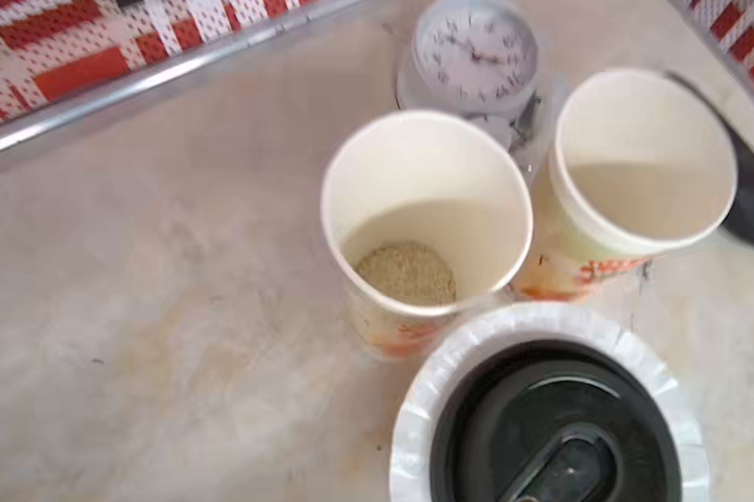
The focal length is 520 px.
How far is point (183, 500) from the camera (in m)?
0.325
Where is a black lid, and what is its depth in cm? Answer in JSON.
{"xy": [554, 471], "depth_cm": 18.1}
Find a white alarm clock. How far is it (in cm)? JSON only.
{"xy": [471, 61], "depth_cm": 40.7}
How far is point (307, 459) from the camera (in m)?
0.342
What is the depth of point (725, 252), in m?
0.435
